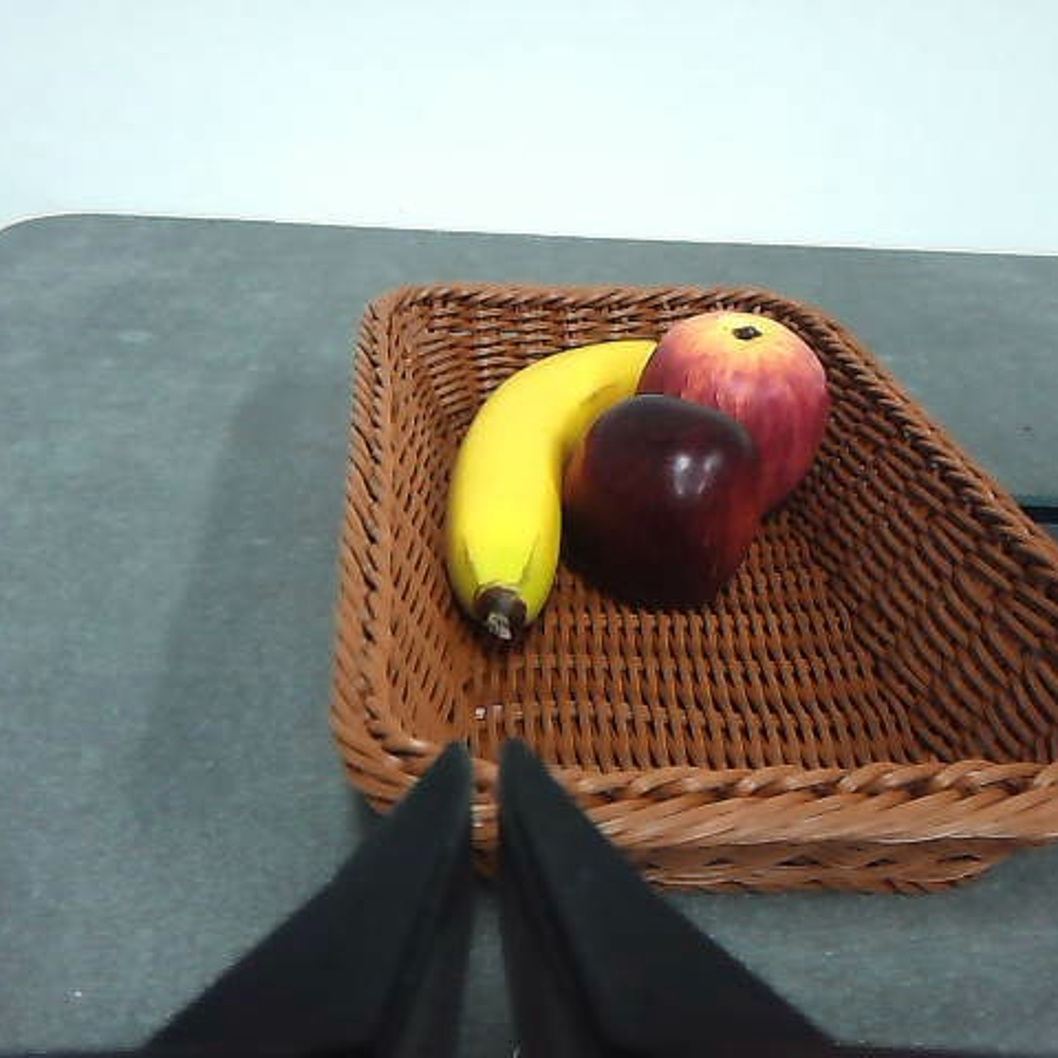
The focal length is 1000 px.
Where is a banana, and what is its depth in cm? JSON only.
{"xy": [519, 472], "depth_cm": 32.1}
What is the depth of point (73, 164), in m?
0.675
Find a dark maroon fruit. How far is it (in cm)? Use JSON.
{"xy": [662, 499], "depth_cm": 30.0}
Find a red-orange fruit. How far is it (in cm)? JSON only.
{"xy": [746, 386], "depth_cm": 33.9}
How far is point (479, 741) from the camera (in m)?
0.275
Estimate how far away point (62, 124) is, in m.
0.661
